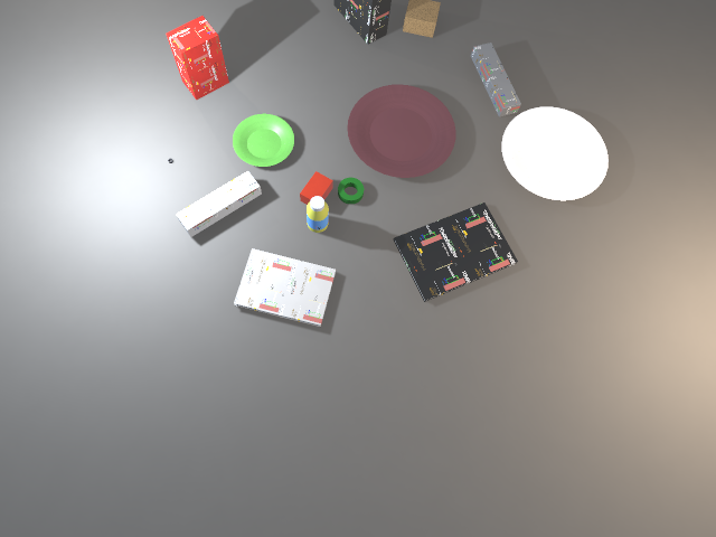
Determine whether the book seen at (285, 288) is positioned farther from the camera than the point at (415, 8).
No
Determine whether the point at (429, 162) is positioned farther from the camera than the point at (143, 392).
Yes
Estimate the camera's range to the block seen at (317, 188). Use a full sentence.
The distance from the camera to the block seen at (317, 188) is 1.28 metres.
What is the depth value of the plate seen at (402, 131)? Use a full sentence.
From the lens, the plate seen at (402, 131) is about 1.38 metres away.
